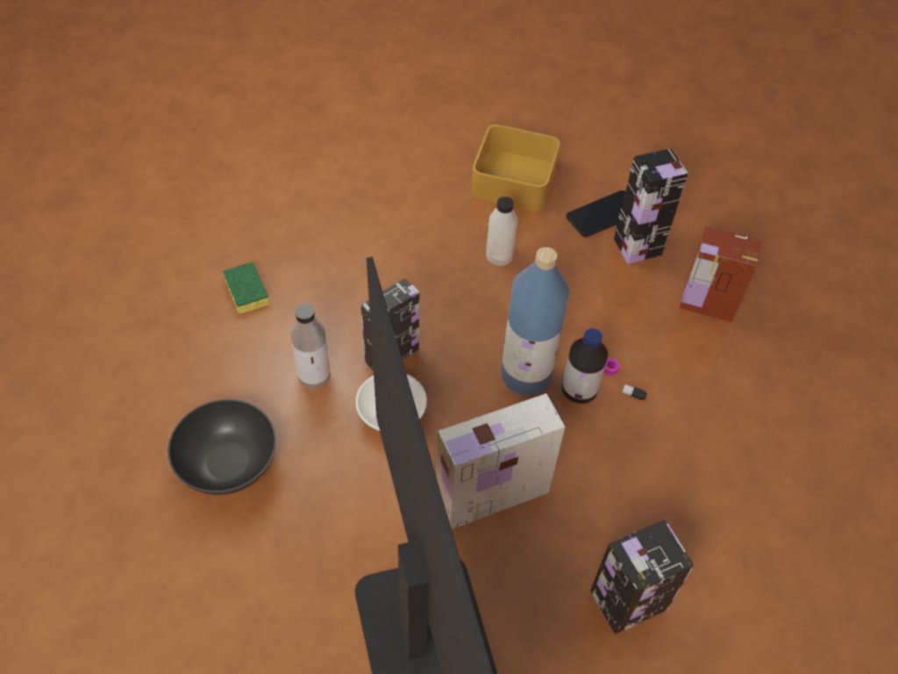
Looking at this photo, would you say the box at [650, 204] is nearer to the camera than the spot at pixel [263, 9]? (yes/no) Yes
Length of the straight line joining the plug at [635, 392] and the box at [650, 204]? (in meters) 0.34 m
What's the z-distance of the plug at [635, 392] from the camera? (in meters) 1.60 m
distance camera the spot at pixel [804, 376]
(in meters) 1.65 m
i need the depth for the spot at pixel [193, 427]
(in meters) 1.51 m
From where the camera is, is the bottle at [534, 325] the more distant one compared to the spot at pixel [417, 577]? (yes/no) Yes
